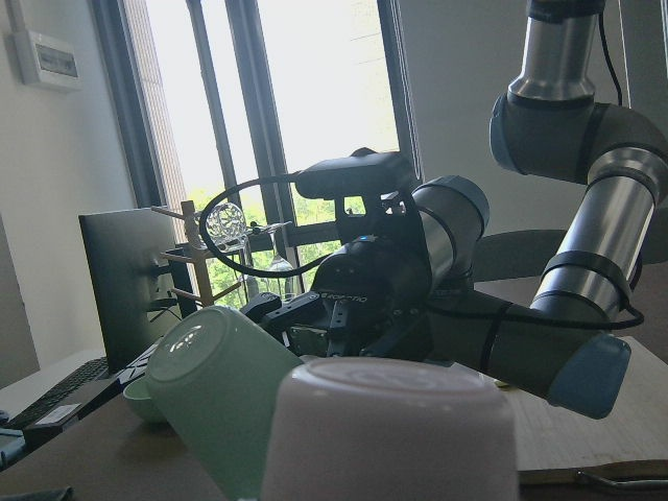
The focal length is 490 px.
Need to know if the surface at (365, 195) is further from the camera than the surface at (141, 268). Reply YES or NO.
Answer:
NO
Need to know if the surface at (99, 375) is further from the camera than the surface at (496, 371). Reply YES or NO.
Answer:
YES
Need to know if the surface at (24, 300) is further from the camera than the surface at (376, 479). Reply YES or NO.
Answer:
YES
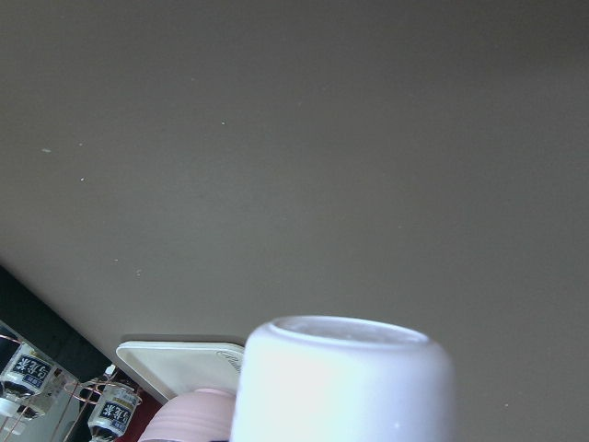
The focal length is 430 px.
Need to know if the surface at (352, 31) is further from the camera than the surface at (305, 217). Reply YES or NO.
Answer:
NO
Need to know if the surface at (180, 221) is further from the camera than the surface at (122, 97). Reply YES or NO.
Answer:
YES
Need to know if the surface at (512, 170) is further from the camera than the surface at (418, 315). Reply YES or NO.
Answer:
NO
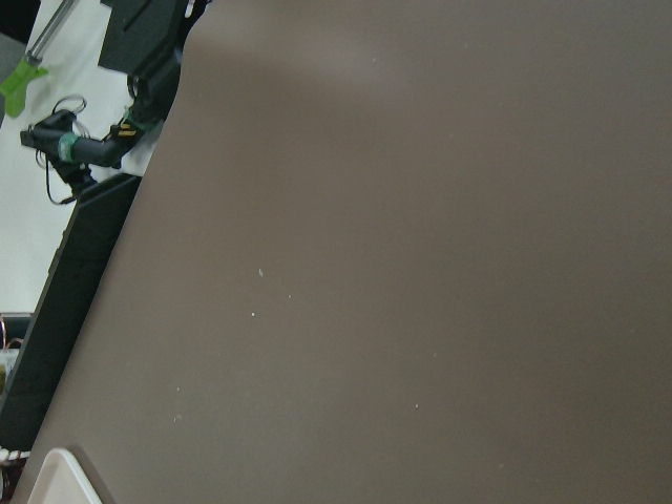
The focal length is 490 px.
Need to know if the surface at (322, 416) is further from the camera than the surface at (171, 96). Reply YES or NO.
Answer:
NO
Need to know if the surface at (285, 416) is further from the camera than the surface at (78, 486). Reply YES or NO.
Answer:
NO
Need to know if the surface at (667, 65) is further from the camera than the surface at (91, 192). Reply YES or NO.
Answer:
NO
